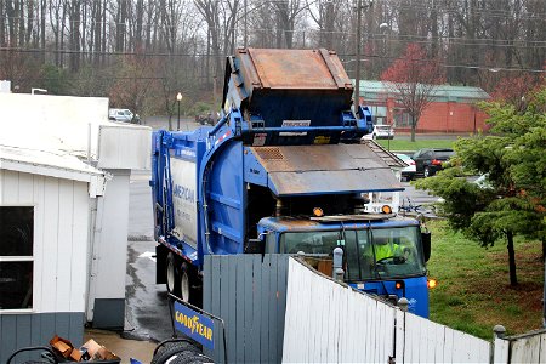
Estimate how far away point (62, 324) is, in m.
10.22
